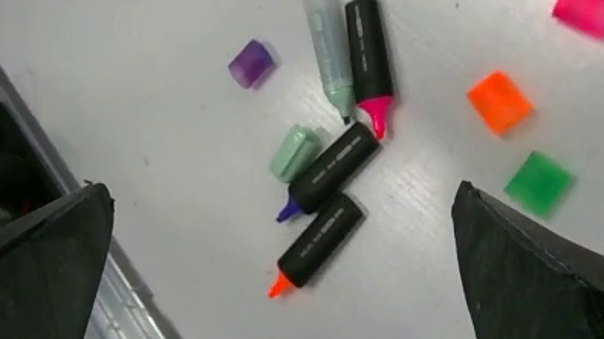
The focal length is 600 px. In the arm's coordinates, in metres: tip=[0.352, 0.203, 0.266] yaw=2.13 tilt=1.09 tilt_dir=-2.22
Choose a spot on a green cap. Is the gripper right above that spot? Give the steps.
Green cap: pixel (300, 144)
Spot straight below the gripper: (531, 191)
Gap right in the image ≈ -0.157 m
Gap up in the image ≈ 0.033 m
Image right, in the arm's axes = (cos(yaw), sin(yaw)) = (cos(2.13), sin(2.13)) = (-0.531, 0.848)
Image up, in the arm's axes = (-sin(yaw), cos(yaw)) = (-0.848, -0.531)
Move = gap right · image right + gap up · image up = -0.157 · (-0.531, 0.848) + 0.033 · (-0.848, -0.531) = (0.055, -0.151) m
Target = tip + move = (0.352, 0.203) + (0.055, -0.151) = (0.407, 0.052) m
Distance to move = √(0.055² + (-0.151)²) = 0.161 m
Lined up (within 0.02 m)? 0.161 ≥ 0.02, so no
